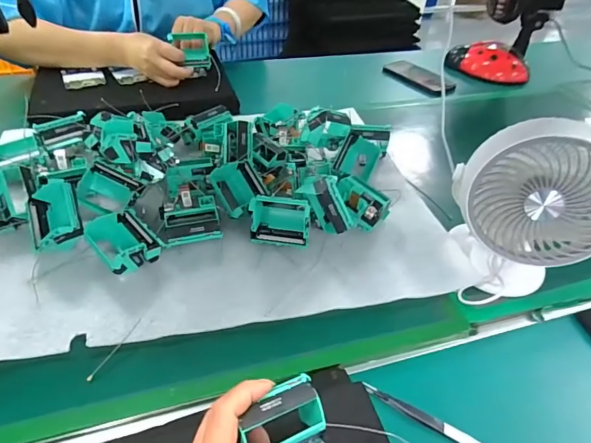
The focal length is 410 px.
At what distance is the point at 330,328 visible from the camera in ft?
1.39

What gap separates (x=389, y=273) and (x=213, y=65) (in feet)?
1.67

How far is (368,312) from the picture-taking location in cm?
43.5

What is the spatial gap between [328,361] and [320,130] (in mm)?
318

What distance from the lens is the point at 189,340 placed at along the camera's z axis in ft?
1.31

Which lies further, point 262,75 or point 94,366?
point 262,75

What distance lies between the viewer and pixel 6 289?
0.42 metres

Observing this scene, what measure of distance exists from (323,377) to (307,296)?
86 millimetres

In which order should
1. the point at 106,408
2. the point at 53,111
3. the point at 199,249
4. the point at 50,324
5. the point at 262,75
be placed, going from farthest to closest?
the point at 262,75 > the point at 53,111 > the point at 199,249 > the point at 50,324 > the point at 106,408

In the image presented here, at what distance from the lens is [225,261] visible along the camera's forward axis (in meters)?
0.48

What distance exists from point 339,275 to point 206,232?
163mm

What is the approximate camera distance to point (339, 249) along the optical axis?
500 millimetres

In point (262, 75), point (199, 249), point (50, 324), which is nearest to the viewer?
point (50, 324)

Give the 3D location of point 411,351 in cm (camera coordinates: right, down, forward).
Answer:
(11.4, 12.7, 40.9)

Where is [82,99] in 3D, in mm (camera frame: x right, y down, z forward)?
(-364, -209, 692)

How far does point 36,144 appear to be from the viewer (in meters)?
0.56

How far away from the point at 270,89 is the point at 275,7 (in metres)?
0.52

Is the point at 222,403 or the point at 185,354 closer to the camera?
the point at 222,403

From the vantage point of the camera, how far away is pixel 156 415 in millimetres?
364

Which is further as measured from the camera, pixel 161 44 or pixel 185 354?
pixel 161 44

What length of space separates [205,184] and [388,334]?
300 millimetres

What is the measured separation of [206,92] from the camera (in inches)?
29.08

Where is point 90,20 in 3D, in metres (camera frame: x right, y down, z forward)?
(-0.412, -0.405, 0.815)
